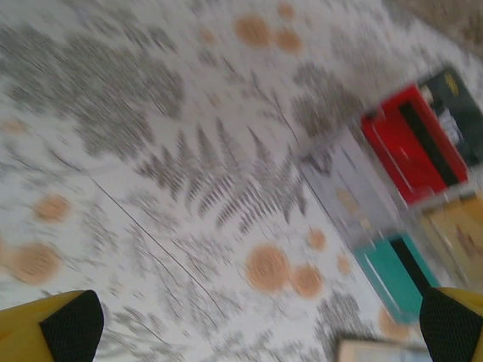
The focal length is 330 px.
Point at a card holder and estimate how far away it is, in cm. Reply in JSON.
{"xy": [404, 133], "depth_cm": 28.2}
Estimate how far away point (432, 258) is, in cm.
29.8
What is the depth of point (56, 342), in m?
0.07
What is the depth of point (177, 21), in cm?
31.1
